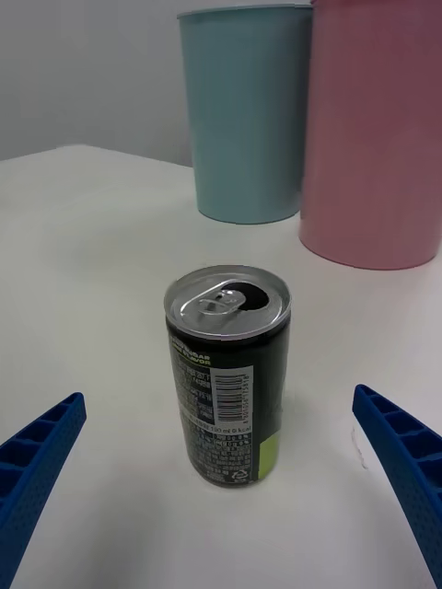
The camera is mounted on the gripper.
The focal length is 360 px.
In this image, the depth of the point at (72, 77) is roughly 1.195m.
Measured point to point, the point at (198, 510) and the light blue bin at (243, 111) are 0.371m apart.
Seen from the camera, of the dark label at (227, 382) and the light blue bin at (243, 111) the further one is the light blue bin.
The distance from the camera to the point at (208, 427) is 0.159m.
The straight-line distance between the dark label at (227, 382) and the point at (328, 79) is 0.280m.
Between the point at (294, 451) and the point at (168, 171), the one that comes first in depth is the point at (294, 451).
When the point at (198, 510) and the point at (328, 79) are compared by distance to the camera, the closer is the point at (198, 510).
